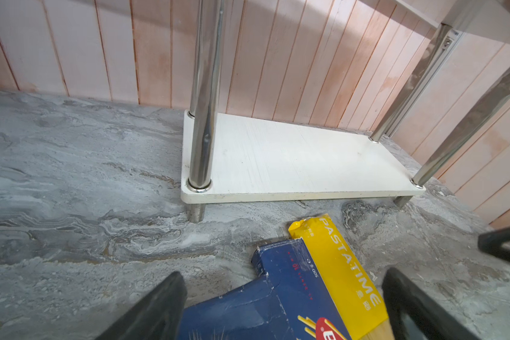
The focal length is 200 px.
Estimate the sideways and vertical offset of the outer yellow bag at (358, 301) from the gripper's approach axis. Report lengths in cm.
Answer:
9.6cm to the right and 16.7cm down.
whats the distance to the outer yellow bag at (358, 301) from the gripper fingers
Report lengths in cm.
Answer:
21.4cm.
